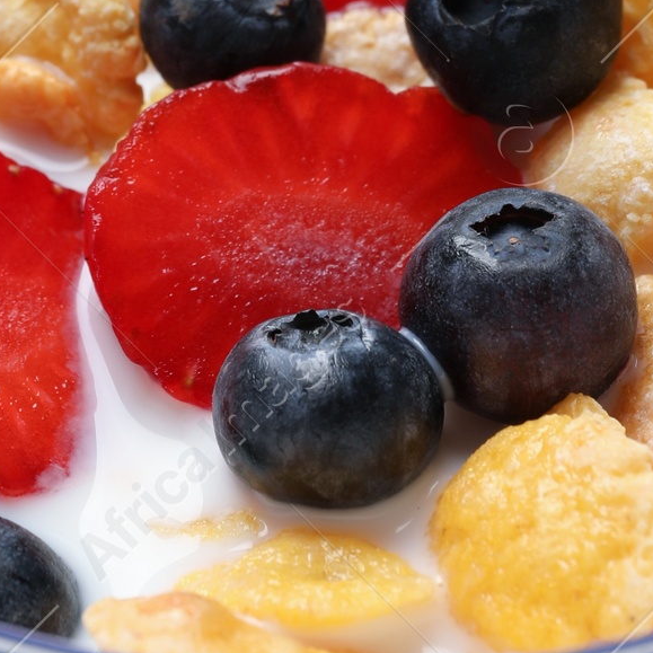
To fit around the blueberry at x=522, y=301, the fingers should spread 0.015 m.
